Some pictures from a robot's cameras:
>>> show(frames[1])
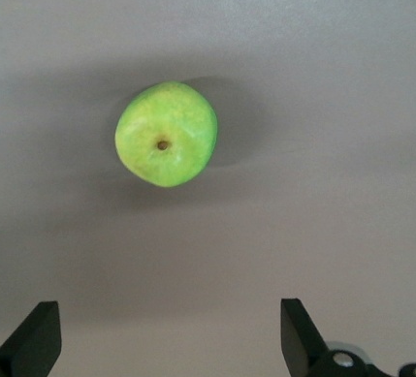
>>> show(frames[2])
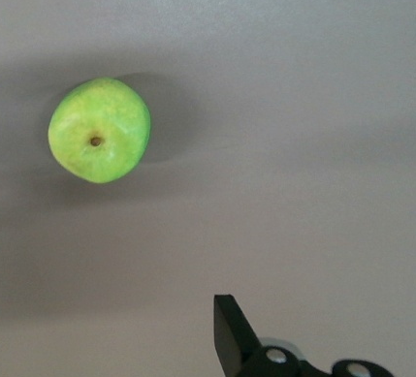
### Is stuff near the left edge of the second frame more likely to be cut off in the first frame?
no

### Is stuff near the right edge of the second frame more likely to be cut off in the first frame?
yes

